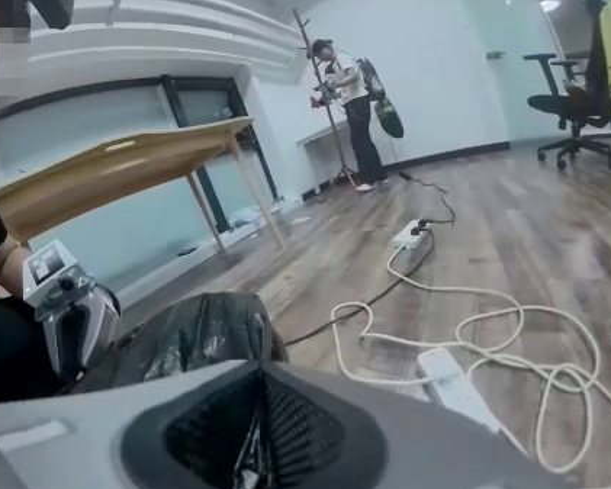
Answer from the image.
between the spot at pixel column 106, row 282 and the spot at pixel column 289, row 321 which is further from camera spot at pixel column 106, row 282
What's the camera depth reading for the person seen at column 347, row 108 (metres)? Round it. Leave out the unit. 2.0
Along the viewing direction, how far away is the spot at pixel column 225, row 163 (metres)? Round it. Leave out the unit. 2.3
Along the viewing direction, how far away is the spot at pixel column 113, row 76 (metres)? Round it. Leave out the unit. 1.2
